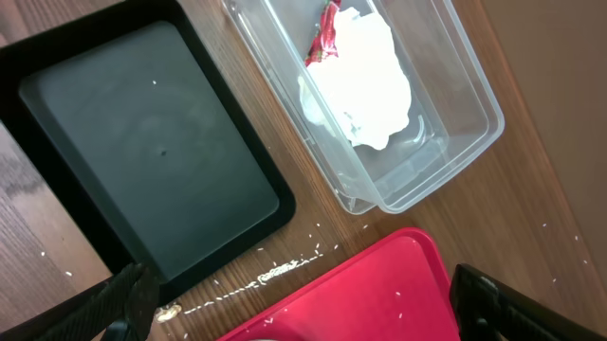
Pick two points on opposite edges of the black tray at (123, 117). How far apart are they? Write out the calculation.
Real size ≈ 27.7 cm
Edge pixels: (65, 25), (224, 264)
Size in pixels = √((224 − 65)² + (264 − 25)²) = 287 px
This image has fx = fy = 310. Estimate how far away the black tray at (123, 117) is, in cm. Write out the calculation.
Distance from the camera = focal length × real size ÷ size in pixels = 310 × 27.7 ÷ 287 = 29.9 cm
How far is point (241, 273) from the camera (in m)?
0.357
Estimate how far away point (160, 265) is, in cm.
33.0
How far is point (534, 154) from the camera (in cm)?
49.7
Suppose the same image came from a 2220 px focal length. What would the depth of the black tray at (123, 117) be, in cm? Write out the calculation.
Distance from the camera = focal length × real size ÷ size in pixels = 2220 × 27.7 ÷ 287 = 214.3 cm
